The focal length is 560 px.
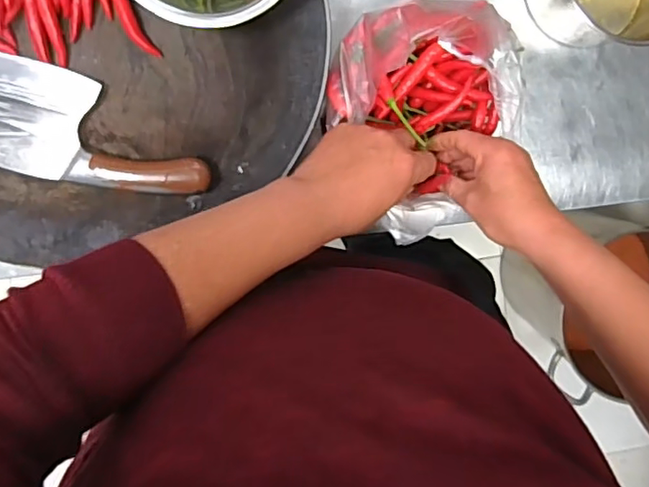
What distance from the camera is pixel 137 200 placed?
496mm

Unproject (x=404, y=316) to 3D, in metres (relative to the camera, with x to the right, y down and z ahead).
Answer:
(0.049, 0.041, 0.342)

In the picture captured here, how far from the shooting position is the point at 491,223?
443 millimetres

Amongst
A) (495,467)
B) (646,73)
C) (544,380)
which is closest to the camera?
(495,467)

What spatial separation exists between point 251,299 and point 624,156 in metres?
0.470

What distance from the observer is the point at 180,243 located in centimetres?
33.4

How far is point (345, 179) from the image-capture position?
0.401m

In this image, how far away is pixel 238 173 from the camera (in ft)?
1.637

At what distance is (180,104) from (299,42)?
0.118m

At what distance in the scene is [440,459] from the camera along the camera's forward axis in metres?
0.262

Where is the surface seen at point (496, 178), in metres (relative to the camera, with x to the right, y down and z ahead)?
(0.140, -0.054, 0.438)

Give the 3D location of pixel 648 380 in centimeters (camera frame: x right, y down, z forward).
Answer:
(22.2, 9.1, 38.4)

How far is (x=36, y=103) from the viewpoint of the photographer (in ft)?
1.547

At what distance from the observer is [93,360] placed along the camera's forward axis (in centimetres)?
28.0

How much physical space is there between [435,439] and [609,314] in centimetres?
19.8

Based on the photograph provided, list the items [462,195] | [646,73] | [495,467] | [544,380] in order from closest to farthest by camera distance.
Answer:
1. [495,467]
2. [544,380]
3. [462,195]
4. [646,73]

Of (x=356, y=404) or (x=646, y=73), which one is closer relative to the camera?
(x=356, y=404)

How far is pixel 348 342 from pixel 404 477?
7.7cm

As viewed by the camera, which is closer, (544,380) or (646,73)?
(544,380)

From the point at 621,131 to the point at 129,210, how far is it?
0.519 m

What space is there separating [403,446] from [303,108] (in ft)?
1.022

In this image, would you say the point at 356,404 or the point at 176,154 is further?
the point at 176,154

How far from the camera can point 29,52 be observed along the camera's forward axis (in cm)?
46.1
